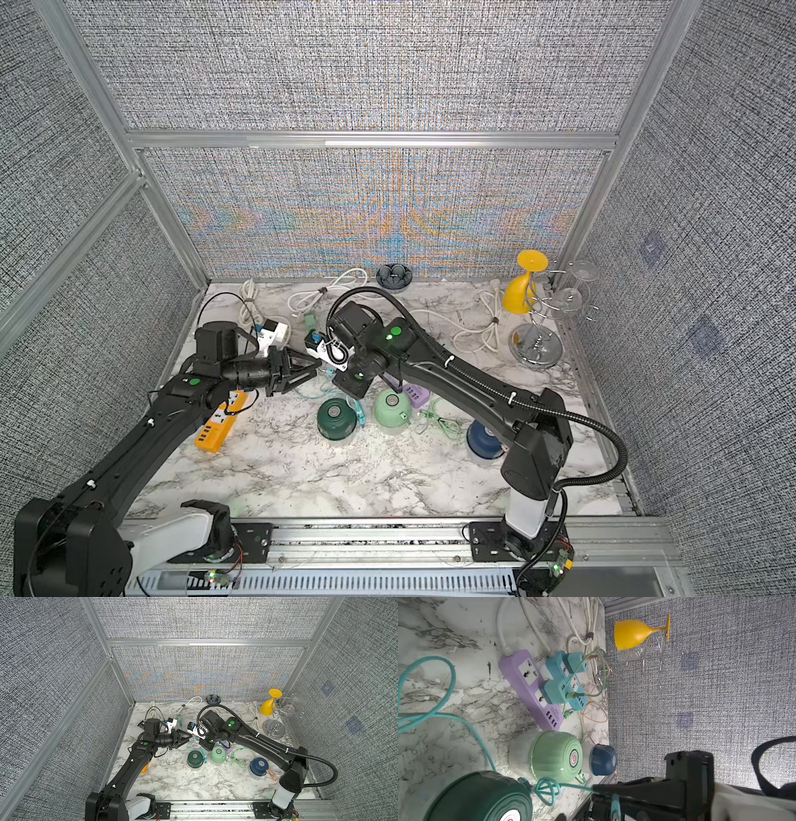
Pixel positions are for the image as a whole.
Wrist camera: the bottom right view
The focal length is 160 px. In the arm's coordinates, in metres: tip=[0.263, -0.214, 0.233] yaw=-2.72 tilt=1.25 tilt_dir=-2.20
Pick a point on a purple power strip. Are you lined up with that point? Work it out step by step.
Purple power strip: pixel (526, 681)
Going straight down, the gripper lands at: (444, 787)
Offset right in the picture ≈ 0.122 m
Offset up in the picture ≈ 0.131 m
Picture right, in the arm's axes = (cos(yaw), sin(yaw)) = (cos(-2.72), sin(-2.72)) = (-0.912, -0.409)
Picture up, in the arm's axes = (-sin(yaw), cos(yaw)) = (0.409, -0.912)
Move = offset right * picture right + offset up * picture up = 0.122 * (-0.912, -0.409) + 0.131 * (0.409, -0.912) = (-0.058, -0.169) m
New position = tip + move = (0.263, -0.214) + (-0.058, -0.169) = (0.205, -0.383) m
Length of the move = sqrt((-0.058)^2 + (-0.169)^2) = 0.179 m
Lined up (within 0.02 m)? 0.179 >= 0.02, so no
